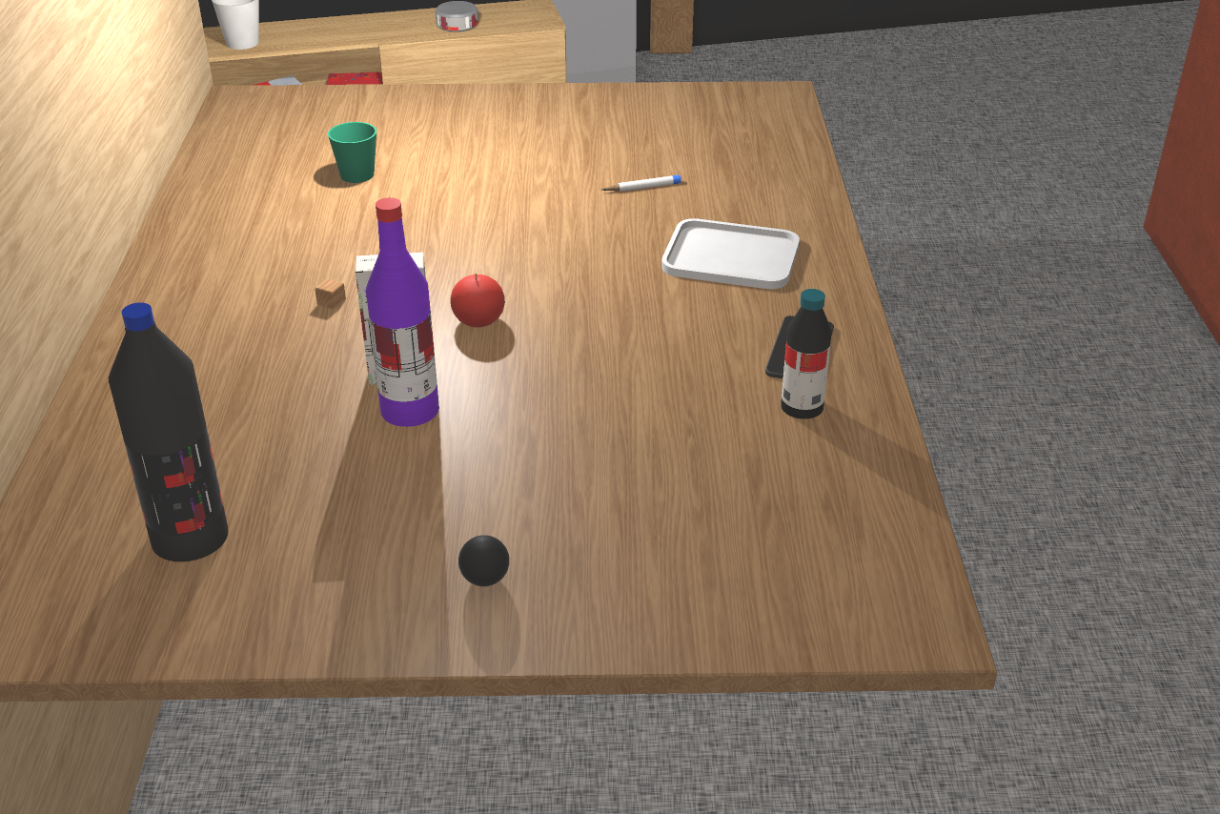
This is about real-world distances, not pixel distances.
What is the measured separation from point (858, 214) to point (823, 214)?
1420mm

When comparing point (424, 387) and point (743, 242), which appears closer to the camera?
point (424, 387)

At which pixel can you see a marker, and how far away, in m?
(644, 183), 2.334 m

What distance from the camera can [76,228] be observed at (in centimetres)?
196.8

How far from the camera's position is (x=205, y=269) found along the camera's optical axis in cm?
213.9

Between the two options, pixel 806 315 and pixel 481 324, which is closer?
pixel 806 315

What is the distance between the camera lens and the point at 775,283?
2.086 m

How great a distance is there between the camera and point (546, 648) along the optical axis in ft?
4.960

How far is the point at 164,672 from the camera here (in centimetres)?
148.5

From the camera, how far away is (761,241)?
7.206ft

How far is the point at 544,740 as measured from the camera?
7.444 ft

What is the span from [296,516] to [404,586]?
0.608 feet

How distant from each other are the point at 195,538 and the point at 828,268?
102.0 cm

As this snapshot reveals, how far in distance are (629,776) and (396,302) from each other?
2.966 ft

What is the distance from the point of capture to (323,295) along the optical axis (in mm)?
2040

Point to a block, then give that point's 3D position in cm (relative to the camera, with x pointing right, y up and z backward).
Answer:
(330, 294), at (-39.9, 16.1, -203.3)

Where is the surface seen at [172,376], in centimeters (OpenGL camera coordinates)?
(-45.8, 3.1, -149.3)

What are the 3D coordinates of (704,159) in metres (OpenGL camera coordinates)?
(0.161, 0.421, -2.426)

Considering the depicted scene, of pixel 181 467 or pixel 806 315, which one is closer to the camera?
pixel 181 467
